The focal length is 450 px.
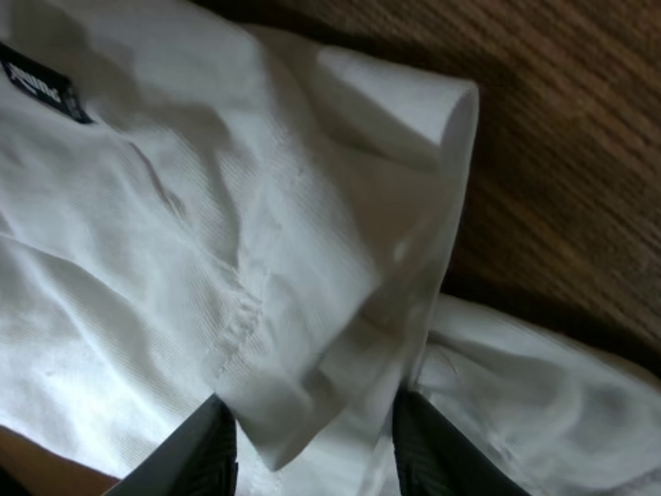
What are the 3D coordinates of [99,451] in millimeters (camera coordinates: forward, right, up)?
(126, -66, -58)

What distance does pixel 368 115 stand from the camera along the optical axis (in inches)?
2.99

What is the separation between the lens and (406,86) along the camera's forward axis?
0.234ft

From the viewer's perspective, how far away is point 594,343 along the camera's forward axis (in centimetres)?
8.4

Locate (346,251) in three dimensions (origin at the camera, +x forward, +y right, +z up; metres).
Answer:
(0.073, 0.003, -0.001)

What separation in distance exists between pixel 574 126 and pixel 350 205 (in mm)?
38

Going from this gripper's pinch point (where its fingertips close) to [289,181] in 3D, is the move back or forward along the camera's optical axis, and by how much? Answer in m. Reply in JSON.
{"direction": "back", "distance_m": 0.020}

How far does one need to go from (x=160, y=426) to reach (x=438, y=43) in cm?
10.9

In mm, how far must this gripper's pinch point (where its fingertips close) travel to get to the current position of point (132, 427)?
60

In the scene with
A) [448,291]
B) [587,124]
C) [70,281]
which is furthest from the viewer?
[70,281]

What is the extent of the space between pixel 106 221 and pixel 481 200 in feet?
0.257

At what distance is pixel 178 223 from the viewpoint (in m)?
0.089

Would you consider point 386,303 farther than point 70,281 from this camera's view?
No

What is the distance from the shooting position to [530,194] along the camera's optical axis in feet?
0.254

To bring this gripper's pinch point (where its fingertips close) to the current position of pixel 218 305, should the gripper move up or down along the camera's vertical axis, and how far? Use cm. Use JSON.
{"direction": "up", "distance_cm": 2.2}

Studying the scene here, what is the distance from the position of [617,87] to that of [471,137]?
0.022 m

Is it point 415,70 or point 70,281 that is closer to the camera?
point 415,70

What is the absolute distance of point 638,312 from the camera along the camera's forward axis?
0.079 metres

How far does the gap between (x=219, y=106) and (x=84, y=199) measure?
1.59 inches

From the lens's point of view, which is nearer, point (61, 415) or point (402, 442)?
point (402, 442)

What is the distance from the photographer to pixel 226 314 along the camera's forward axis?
95 mm

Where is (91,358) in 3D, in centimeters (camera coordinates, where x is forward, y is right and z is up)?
(11.7, -6.4, -2.9)

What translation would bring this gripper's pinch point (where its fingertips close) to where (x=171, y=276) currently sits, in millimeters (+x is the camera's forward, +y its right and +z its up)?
(3, -34, 28)

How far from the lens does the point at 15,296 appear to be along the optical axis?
0.385 ft

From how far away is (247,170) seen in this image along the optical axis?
0.080 m

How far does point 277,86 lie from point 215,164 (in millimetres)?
18

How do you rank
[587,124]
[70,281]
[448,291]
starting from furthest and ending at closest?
1. [70,281]
2. [448,291]
3. [587,124]
